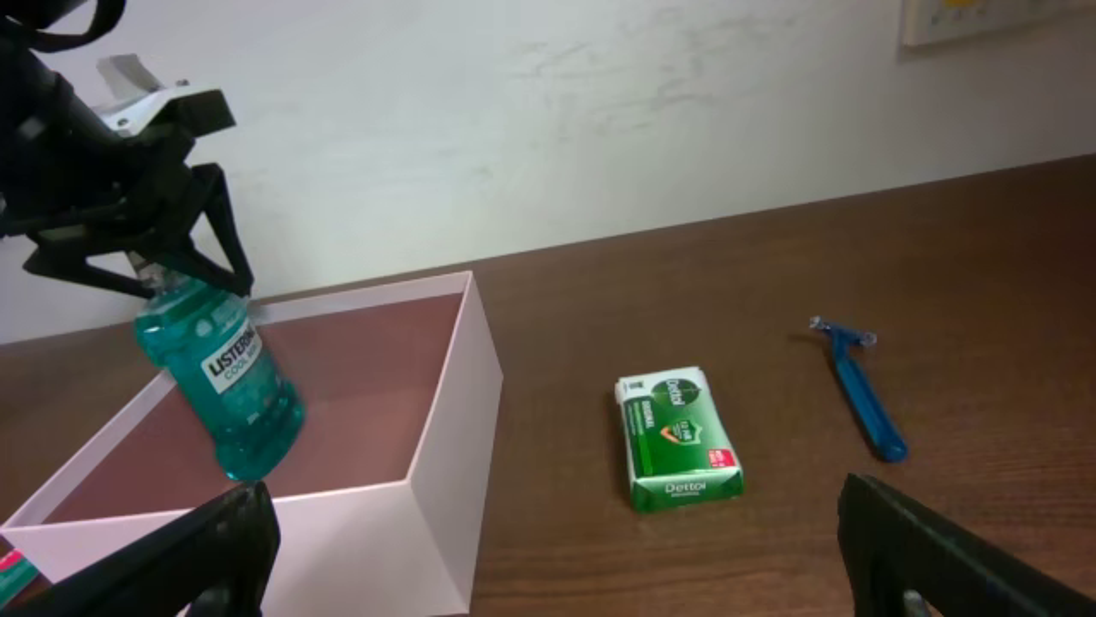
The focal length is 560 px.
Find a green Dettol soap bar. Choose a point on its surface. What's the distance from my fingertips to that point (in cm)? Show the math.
Where the fingertips would meet: pixel (541, 510), depth ≈ 9.5 cm
Green Dettol soap bar: pixel (682, 460), depth ≈ 28.9 cm
Ahead = object depth - fingertip depth = 28.9 - 9.5 = 19.4 cm
Right of the fingertips ≈ 7.3 cm
Down from the fingertips ≈ 4.5 cm
Total distance = sqrt(ahead^2 + right^2 + down^2) = sqrt(19.4^2 + 7.3^2 + 4.5^2) = 21.2 cm
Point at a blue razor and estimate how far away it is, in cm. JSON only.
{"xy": [887, 444], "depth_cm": 29.3}
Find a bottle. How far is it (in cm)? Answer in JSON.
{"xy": [199, 340], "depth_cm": 32.8}
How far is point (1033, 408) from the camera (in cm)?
30.6
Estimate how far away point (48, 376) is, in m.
0.59
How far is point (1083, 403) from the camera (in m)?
0.30
